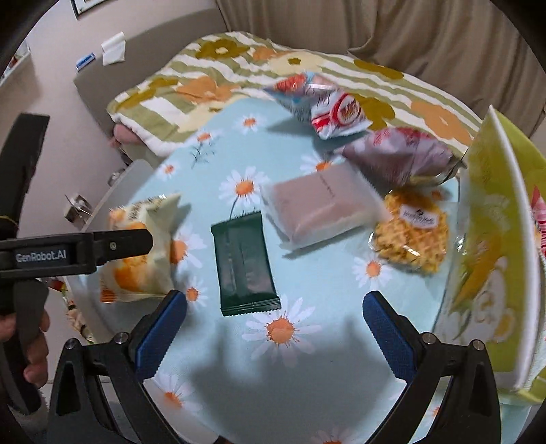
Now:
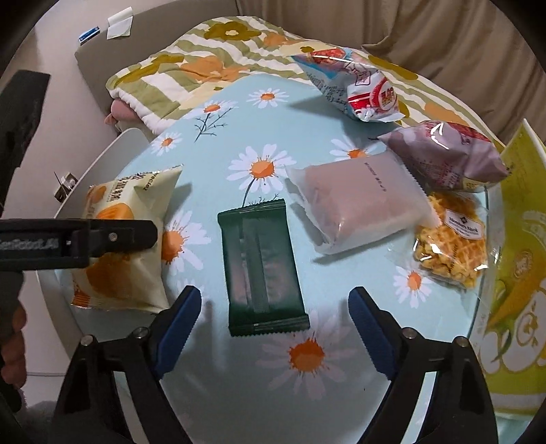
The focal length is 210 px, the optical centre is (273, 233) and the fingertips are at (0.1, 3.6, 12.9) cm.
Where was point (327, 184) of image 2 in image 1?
[289, 197]
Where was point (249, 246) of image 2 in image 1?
[233, 248]
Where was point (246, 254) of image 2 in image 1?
[231, 254]
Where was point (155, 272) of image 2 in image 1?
[166, 271]
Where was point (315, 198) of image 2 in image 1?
[280, 208]
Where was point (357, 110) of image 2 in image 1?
[319, 129]
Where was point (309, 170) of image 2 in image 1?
[276, 186]
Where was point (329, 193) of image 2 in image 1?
[289, 204]
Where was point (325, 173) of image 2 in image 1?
[288, 188]
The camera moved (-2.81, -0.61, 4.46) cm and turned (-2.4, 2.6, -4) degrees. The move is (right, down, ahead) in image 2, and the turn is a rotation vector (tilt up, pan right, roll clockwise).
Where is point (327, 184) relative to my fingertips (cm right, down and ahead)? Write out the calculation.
In image 1: (289, 197)
Lens distortion: small
With the camera's turn undone = (289, 197) rotated by (2.4, -2.6, 4) degrees = (282, 189)
Parallax in x = 282 - 327 = -45 px
Pixels from centre = 282 - 273 = 9 px
Depth = (focal length × move right - pixels from centre × move ahead) / parallax = (210 × (-2.81) - 9 × 4.46) / (-45) = (-590.1 - 40.14) / (-45) = -630.24 / (-45) = 14.0 cm
Right of the camera ≈ 3.8 cm
Down from the camera ≈ -3.4 cm
Offset = (right, down, depth) - fingertips = (3.8, -3.4, 14.0) - (0.1, 3.6, 12.9) = (3.7, -7.0, 1.1) cm
Would closing now pinch that exact spot? no
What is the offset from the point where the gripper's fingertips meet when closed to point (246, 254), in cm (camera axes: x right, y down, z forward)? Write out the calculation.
In image 1: (231, 254)
Lens distortion: small
With the camera's turn undone = (231, 254) rotated by (2.4, -2.6, 4) degrees = (220, 242)
Parallax in x = 220 - 246 = -26 px
Pixels from centre = 220 - 273 = -53 px
Depth = (focal length × move right - pixels from centre × move ahead) / parallax = (210 × (-2.81) - (-53) × 4.46) / (-26) = (-590.1 - (-236.38)) / (-26) = -353.72 / (-26) = 13.6 cm
Right of the camera = (x - centre x) × depth / focal length = (246 - 273) × 13.6 / 210 = -1.7 cm
Down from the camera = (y - centre y) × depth / focal length = (254 - 233) × 13.6 / 210 = 1.4 cm
Offset = (right, down, depth) - fingertips = (-1.7, 1.4, 13.6) - (0.1, 3.6, 12.9) = (-1.8, -2.2, 0.7) cm
Would closing now pinch that exact spot? no
